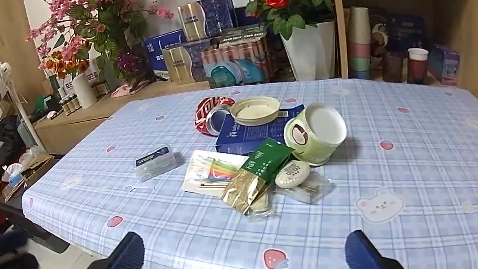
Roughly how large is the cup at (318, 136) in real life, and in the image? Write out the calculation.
Real size ≈ 7.2 cm
Edges: (300, 113), (332, 153)
Size in the image = √((332 − 300)² + (153 − 113)²) = 51 px
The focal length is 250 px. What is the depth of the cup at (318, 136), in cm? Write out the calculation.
Distance = focal length × real size ÷ size in the image = 250 × 7.2 ÷ 51 = 35.3 cm
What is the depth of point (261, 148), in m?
0.369
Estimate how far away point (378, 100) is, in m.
0.514
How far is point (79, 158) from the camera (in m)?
0.581
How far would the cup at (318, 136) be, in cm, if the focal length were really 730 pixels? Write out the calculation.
Distance = focal length × real size ÷ size in the image = 730 × 7.2 ÷ 51 = 103.1 cm
